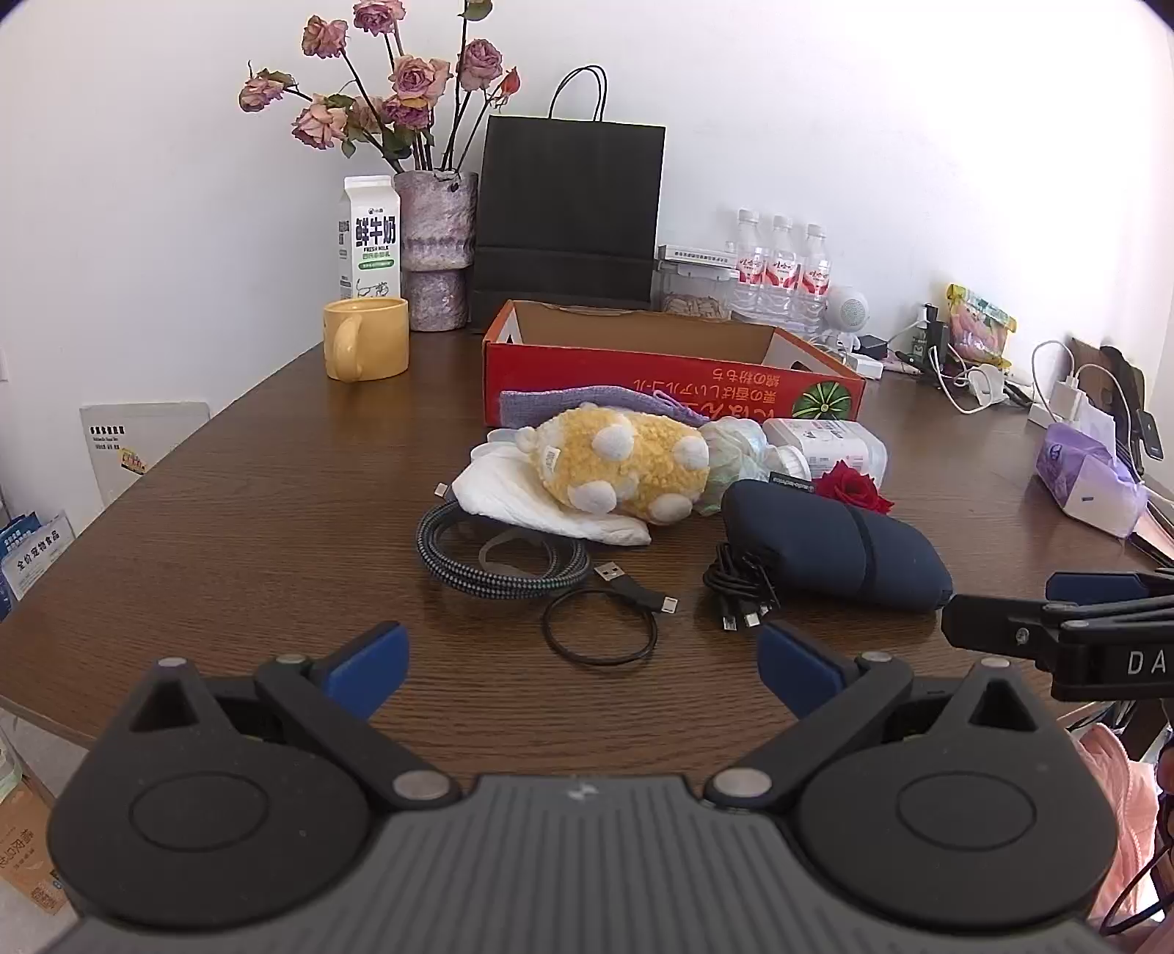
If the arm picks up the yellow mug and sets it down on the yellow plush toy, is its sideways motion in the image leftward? No.
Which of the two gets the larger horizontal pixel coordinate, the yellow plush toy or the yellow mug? The yellow plush toy.
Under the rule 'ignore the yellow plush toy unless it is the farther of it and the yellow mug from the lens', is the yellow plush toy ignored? Yes.
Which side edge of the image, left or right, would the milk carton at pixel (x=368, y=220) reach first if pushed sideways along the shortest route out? Left.
